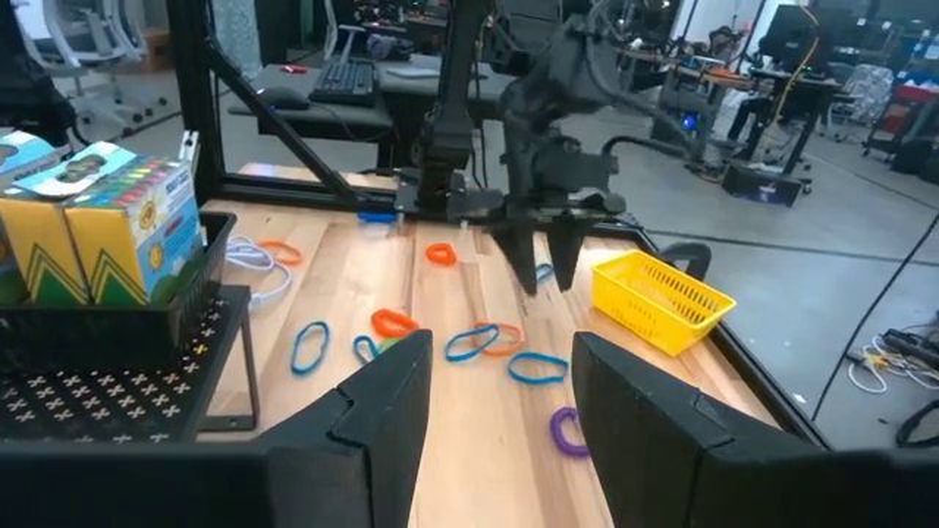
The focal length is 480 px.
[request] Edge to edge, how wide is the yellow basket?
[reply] 150 millimetres
